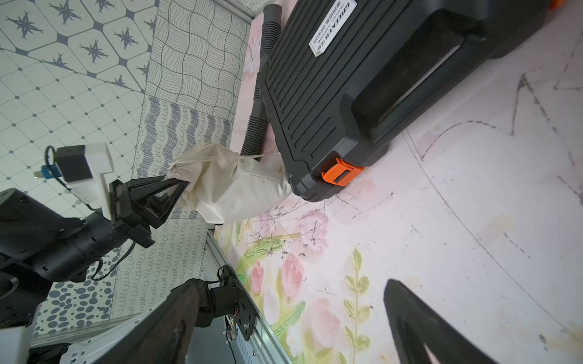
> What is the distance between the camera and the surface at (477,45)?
166 mm
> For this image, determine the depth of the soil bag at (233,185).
368 mm
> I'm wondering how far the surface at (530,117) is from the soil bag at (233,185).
368 mm
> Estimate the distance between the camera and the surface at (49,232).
253 mm
